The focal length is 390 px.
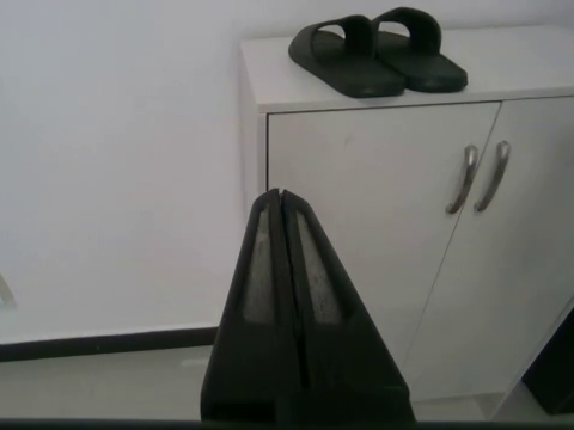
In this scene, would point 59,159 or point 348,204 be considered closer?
point 348,204

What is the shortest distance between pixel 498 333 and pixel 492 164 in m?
0.41

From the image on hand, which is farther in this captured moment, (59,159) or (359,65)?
(59,159)

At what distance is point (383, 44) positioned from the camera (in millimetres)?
529

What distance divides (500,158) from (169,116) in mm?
522

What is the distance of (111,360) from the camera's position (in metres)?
0.99

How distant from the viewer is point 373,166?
46.5cm

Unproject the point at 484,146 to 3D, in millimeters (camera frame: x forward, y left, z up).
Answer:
(487, -234, 82)

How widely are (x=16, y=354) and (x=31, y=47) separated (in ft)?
2.61

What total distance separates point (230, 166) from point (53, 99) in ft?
1.10

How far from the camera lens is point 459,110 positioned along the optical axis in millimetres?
448

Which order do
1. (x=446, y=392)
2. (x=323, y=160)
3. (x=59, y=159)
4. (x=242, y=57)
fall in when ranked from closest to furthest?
(x=323, y=160) → (x=242, y=57) → (x=59, y=159) → (x=446, y=392)

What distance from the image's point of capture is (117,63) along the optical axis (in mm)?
626

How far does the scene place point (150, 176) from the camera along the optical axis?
0.74 metres

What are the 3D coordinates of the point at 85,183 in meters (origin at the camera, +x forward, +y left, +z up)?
(0.725, 0.396, 0.062)

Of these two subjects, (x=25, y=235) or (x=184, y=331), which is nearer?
(x=25, y=235)

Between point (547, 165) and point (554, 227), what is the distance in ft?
0.41

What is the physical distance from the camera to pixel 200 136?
2.364 ft

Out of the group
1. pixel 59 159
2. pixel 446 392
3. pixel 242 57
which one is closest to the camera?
pixel 242 57

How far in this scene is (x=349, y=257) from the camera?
0.55m

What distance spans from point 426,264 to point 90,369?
88.1 cm

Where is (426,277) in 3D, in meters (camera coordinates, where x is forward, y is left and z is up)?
(0.622, -0.213, -0.097)

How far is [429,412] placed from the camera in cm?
98.8
